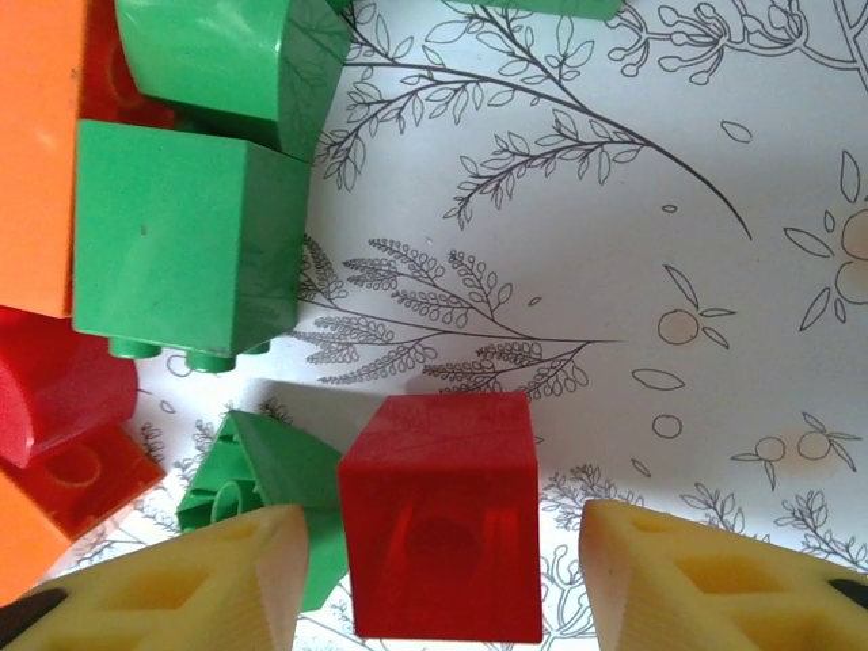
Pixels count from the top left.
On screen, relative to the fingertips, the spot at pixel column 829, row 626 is lower.
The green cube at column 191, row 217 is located 2.7 inches from the end effector's fingertips.
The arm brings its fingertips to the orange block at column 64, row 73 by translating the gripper 2.6 inches to the left, 2.9 inches up and 1.2 inches forward.
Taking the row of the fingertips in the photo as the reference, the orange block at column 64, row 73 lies above it.
